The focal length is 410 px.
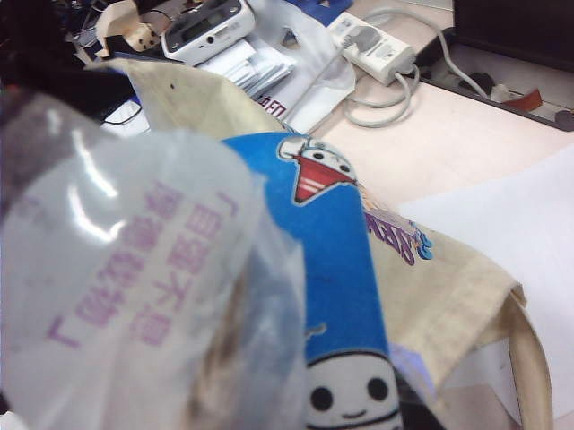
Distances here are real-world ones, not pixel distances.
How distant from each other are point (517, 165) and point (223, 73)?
0.485m

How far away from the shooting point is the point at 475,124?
52.4 centimetres

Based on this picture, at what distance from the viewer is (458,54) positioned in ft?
2.018

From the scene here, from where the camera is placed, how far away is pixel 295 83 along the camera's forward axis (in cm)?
67.6

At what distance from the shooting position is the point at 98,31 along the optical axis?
1.035m

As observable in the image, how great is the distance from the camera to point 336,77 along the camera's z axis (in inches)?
26.48

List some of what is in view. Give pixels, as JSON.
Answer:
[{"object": "clear plastic wrapper", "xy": [134, 269]}, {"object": "blue glasses case", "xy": [336, 269]}, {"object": "bag", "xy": [448, 269]}]

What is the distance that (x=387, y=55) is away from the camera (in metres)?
0.613

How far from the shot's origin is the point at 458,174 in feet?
1.608

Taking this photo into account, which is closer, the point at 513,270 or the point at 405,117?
the point at 513,270

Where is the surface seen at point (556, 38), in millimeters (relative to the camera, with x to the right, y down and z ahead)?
(325, -216, 500)

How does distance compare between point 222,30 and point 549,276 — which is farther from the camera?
point 222,30

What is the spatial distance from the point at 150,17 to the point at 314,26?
0.600 metres

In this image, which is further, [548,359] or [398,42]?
[398,42]

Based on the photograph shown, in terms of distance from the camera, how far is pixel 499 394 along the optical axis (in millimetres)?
345

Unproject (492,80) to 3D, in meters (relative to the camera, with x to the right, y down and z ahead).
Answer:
(0.273, -0.182, 0.558)

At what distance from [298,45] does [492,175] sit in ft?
1.460

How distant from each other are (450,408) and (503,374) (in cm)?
5.4
